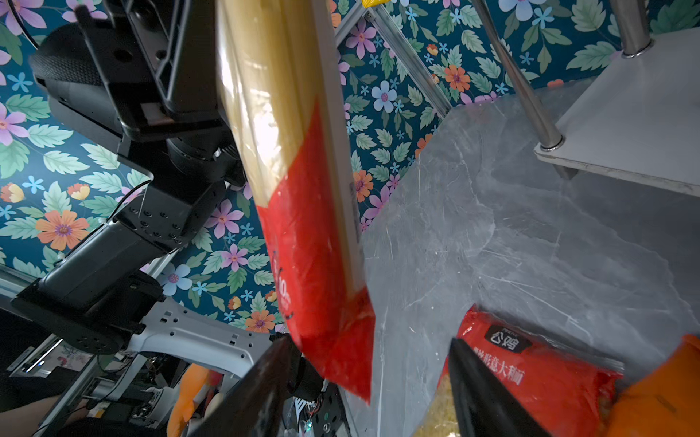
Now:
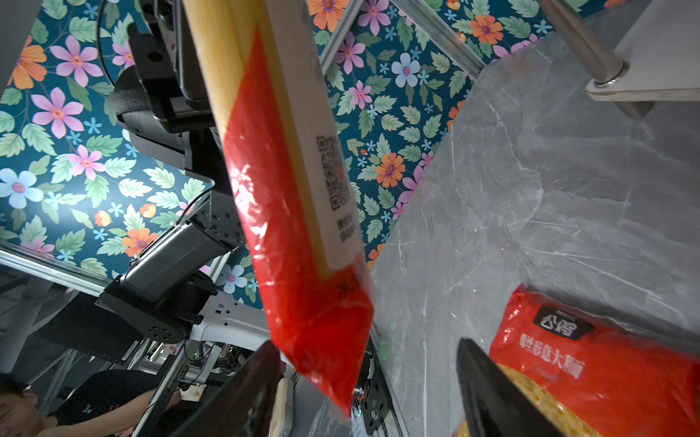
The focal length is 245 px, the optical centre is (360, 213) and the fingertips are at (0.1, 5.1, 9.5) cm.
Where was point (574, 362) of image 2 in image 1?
[516, 371]
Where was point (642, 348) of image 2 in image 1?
[565, 360]
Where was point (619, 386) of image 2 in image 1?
[548, 390]
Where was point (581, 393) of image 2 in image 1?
[521, 396]
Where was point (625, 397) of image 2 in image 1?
[553, 398]
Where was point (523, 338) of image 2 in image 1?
[475, 351]
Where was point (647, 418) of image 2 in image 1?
[567, 414]
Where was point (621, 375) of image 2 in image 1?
[550, 381]
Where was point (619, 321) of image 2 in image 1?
[548, 338]
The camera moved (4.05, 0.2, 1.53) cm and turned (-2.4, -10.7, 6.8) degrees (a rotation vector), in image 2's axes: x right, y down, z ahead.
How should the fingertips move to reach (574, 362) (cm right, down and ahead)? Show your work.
Same point in image 1: (516, 371)
Lens distortion: small
Corrected for the turn = (516, 371) rotated by (2.4, 10.7, -6.8) degrees = (605, 356)
Disparity in x = 605 - 574 = 31 px
Pixels from centre = 605 - 360 = 245 px
Depth = (focal length * move right - pixels from centre * move ahead) / disparity = (245 * 4.05 - 245 * 1.53) / 31 = (992.25 - 374.85) / 31 = 617.4 / 31 = 19.9 cm
Right of the camera ≈ 17.4 cm
Down from the camera ≈ 11.4 cm
Offset = (right, down, depth) - fingertips = (17.4, 11.4, 19.9) - (0.1, 5.1, 9.5) = (17.3, 6.3, 10.4) cm
Would closing now pinch that exact spot? no
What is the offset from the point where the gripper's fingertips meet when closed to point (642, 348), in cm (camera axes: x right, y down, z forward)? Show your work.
Same point in image 1: (565, 360)
Lens distortion: small
Corrected for the turn = (565, 360) rotated by (2.4, 10.7, -6.8) degrees = (672, 343)
Disparity in x = 672 - 642 = 30 px
Pixels from centre = 672 - 360 = 312 px
Depth = (focal length * move right - pixels from centre * move ahead) / disparity = (245 * 4.05 - 312 * 1.53) / 30 = (992.25 - 477.36) / 30 = 514.89 / 30 = 17.2 cm
Right of the camera ≈ 19.9 cm
Down from the camera ≈ 9.0 cm
Offset = (right, down, depth) - fingertips = (19.9, 9.0, 17.2) - (0.1, 5.1, 9.5) = (19.8, 3.9, 7.7) cm
Would closing now pinch that exact spot? no
